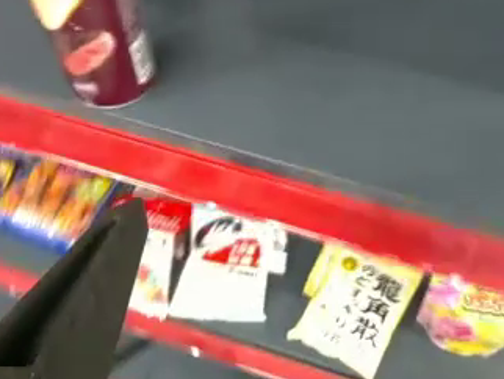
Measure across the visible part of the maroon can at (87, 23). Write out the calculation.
True span ≈ 5.7 cm
Edge pixels: (51, 34), (136, 9)
Span in pixels = √((136 - 51)² + (34 - 9)²) = 89 px
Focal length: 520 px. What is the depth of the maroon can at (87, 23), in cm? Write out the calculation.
Distance from the camera = focal length × true span / span in pixels = 520 × 5.7 / 89 = 33.3 cm
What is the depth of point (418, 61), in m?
0.44
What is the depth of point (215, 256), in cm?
76.8
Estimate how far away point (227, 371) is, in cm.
114.3
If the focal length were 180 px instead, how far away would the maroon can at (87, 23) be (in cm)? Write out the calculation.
Distance from the camera = focal length × true span / span in pixels = 180 × 5.7 / 89 = 11.5 cm
